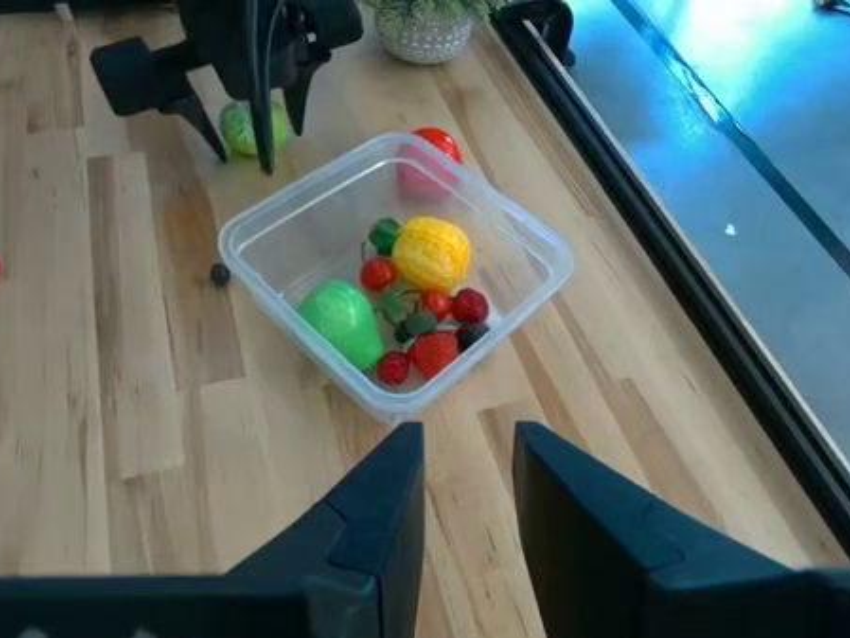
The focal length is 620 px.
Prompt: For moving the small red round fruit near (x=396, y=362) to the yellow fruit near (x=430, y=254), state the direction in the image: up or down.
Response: up

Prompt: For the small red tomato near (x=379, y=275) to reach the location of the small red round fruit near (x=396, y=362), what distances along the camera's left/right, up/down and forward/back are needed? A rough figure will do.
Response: right: 12 millimeters, down: 58 millimeters, back: 26 millimeters

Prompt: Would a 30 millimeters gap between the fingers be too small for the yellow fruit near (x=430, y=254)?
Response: yes

